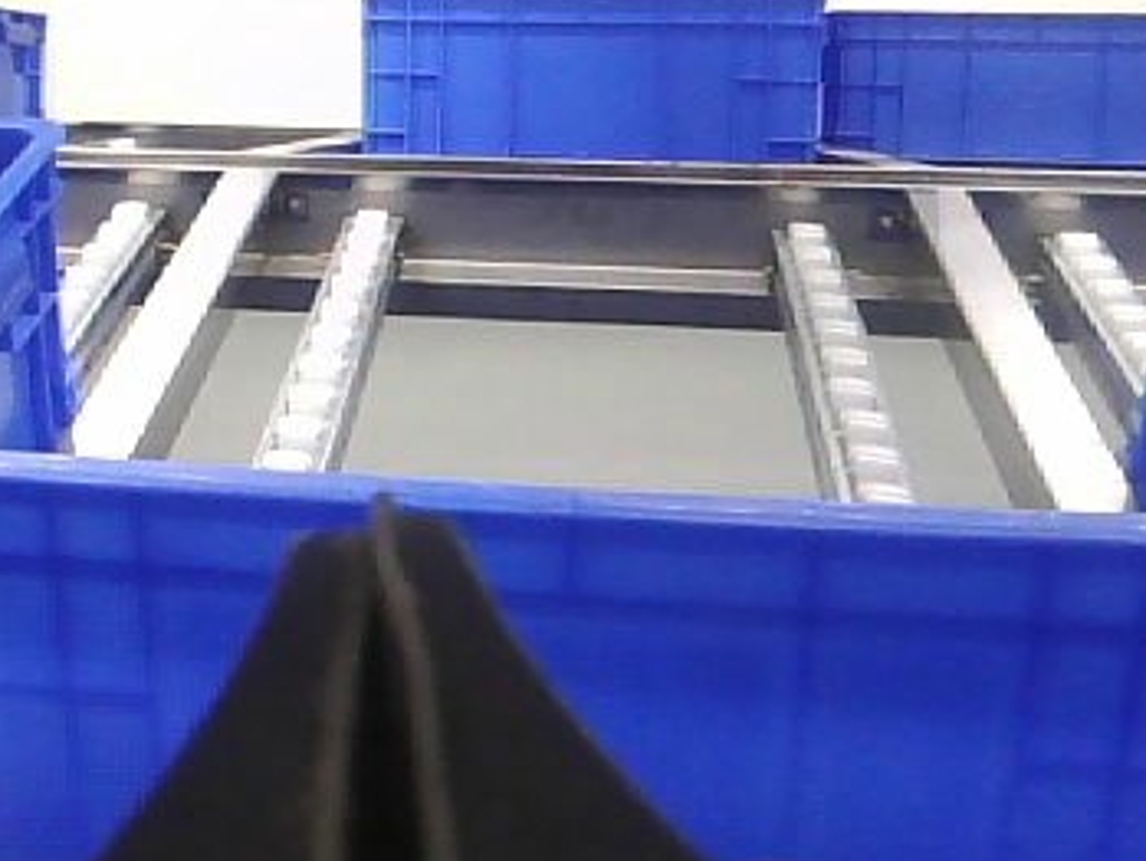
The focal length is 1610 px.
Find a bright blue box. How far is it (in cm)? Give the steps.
Pixel: (487, 73)
Endpoints: (366, 75), (819, 75)
Apparent span = 819 − 366 = 453 px
Actual span ≈ 41.7 cm
Depth = focal length × actual span ÷ apparent span = 1610 × 41.7 ÷ 453 = 148.2 cm
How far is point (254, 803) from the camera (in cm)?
7.8
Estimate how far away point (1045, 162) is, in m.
1.767
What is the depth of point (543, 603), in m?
0.489
